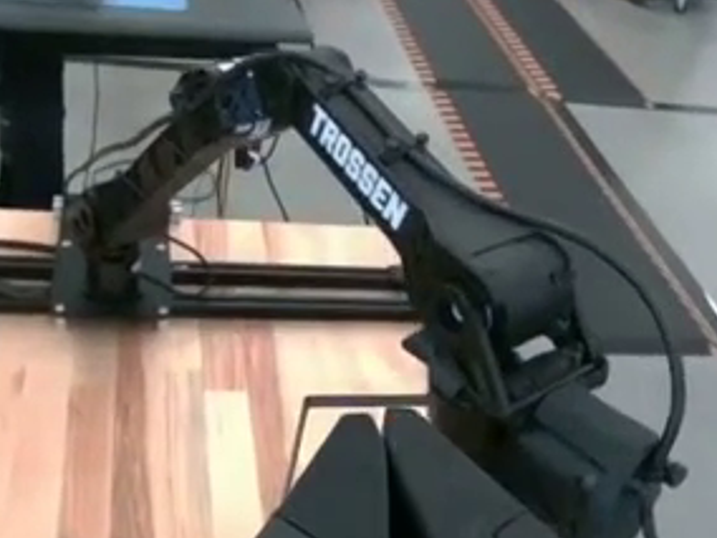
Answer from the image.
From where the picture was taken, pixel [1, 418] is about 728 millimeters away.
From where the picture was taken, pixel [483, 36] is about 3911 millimeters away.
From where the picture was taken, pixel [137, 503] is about 693 millimeters away.
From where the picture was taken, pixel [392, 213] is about 467 millimeters away.
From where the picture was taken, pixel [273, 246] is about 1006 millimeters away.
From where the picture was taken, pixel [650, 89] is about 3784 millimeters away.
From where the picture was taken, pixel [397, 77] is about 3391 millimeters away.
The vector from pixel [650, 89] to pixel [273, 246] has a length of 3201 millimeters.
